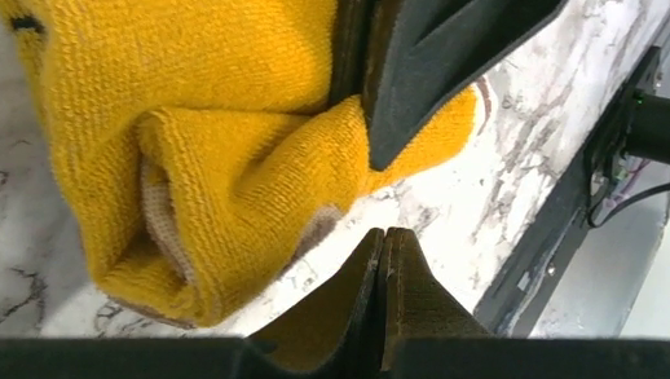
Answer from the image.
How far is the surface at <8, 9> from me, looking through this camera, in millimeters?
About 117 mm.
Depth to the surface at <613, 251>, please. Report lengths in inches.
Roughly 26.4 in.
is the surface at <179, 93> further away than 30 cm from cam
No
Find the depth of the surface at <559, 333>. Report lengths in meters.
Estimated at 0.556 m.
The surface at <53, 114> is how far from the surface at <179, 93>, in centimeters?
Approximately 2.5 cm.
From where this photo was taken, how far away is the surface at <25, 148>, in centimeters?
It's roughly 13.1 cm from the lens.
